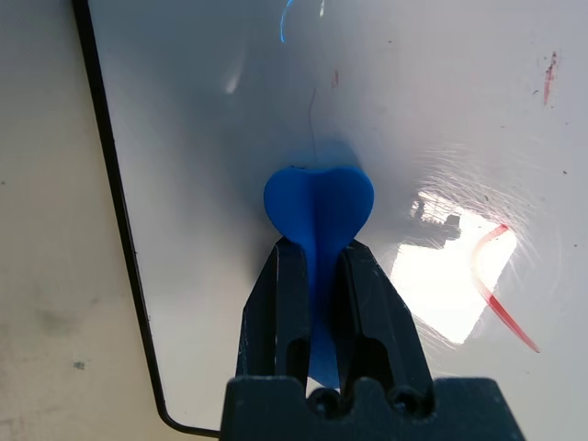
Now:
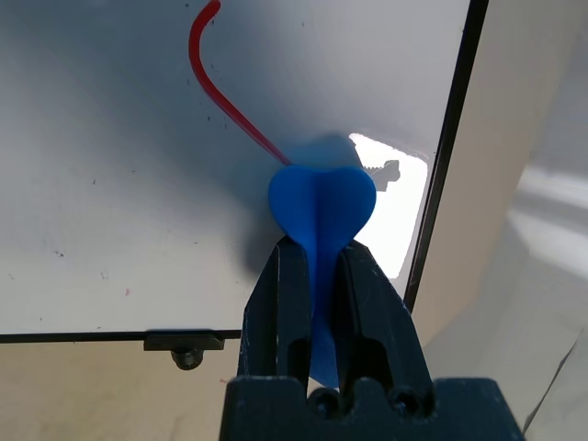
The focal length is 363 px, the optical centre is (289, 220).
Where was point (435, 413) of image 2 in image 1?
on the gripper
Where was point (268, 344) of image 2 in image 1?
on the gripper
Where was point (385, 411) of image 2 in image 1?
on the gripper
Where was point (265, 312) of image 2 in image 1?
on the gripper
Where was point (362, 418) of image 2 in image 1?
on the gripper
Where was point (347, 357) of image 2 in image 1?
on the gripper
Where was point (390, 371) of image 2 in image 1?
on the gripper
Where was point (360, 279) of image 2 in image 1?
on the gripper
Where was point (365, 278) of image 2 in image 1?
on the gripper
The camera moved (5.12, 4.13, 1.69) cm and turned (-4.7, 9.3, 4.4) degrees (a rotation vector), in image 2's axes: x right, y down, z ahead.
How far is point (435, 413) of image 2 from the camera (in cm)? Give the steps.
Same point in image 1: it moves with the camera, so can't triangulate
Depth by eye ≈ 6.0 cm
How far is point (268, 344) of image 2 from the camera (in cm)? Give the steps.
Same point in image 1: it moves with the camera, so can't triangulate
Depth by eye ≈ 7.8 cm
